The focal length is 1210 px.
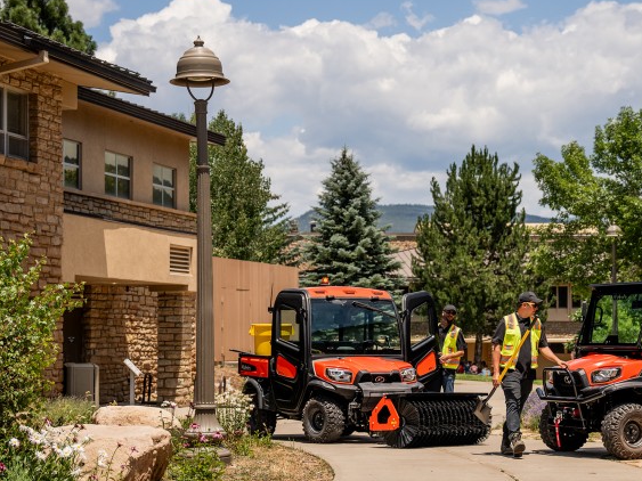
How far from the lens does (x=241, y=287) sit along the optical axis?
3124 centimetres

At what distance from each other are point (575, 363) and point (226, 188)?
40.4 meters

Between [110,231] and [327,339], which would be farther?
[110,231]

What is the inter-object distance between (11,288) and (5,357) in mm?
514

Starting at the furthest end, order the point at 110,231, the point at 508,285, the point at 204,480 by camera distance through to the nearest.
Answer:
the point at 508,285 > the point at 110,231 > the point at 204,480

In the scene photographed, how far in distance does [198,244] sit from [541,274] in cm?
3937

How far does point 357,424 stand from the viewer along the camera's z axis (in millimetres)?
16300

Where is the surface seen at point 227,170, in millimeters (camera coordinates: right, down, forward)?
(-4164, -3131, 54486)

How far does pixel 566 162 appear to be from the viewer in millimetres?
51775

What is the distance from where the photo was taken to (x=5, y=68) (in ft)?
61.1

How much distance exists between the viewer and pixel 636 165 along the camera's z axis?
4989cm

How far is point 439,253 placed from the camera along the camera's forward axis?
50.6m

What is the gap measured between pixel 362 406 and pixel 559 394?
2.79 metres

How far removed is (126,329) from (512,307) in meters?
26.2

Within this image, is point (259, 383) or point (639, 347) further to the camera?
point (259, 383)

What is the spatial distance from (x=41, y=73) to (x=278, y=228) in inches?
1362

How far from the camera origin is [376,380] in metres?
16.4

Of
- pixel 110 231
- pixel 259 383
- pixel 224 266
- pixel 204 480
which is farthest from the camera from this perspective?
pixel 224 266

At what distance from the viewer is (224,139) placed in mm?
30664

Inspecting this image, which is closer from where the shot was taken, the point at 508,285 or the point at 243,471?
the point at 243,471

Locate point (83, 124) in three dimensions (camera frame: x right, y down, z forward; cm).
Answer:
(-479, -234, 2487)

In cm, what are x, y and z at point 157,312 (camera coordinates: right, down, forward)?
(-365, 163, 2740)

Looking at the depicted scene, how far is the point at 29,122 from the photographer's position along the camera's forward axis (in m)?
20.2
